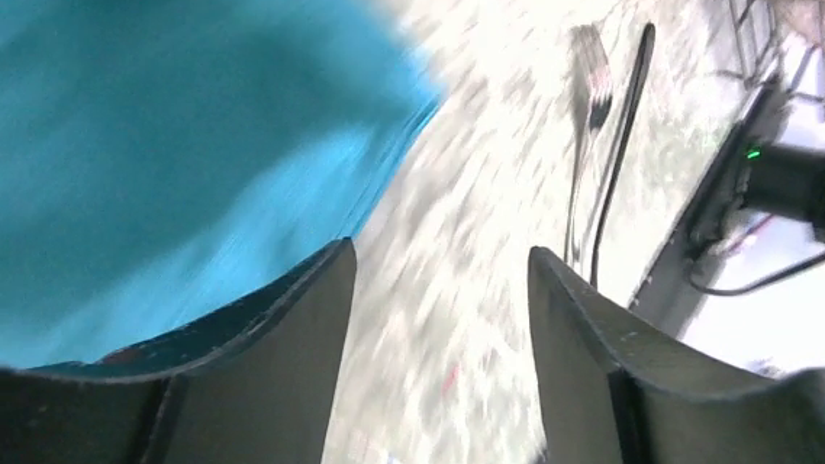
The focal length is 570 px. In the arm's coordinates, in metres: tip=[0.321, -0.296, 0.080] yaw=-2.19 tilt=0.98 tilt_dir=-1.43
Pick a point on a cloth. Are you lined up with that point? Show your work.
Cloth: at (213, 110)
Going straight down, the gripper lands at: (312, 209)
Gap right in the picture ≈ -0.030 m
Gap up in the picture ≈ 0.037 m
Picture right, in the arm's axes = (cos(yaw), sin(yaw)) = (cos(-2.19), sin(-2.19)) = (-0.580, -0.814)
Picture up, in the arm's axes = (-sin(yaw), cos(yaw)) = (0.814, -0.580)
Move = gap right * picture right + gap up * picture up = -0.030 * (-0.580, -0.814) + 0.037 * (0.814, -0.580) = (0.048, 0.003) m
New position = tip + move = (0.321, -0.296) + (0.048, 0.003) = (0.369, -0.293) m
Length of the move = sqrt(0.048^2 + 0.003^2) = 0.048 m
Lined up (within 0.02 m)? 0.048 >= 0.02, so no
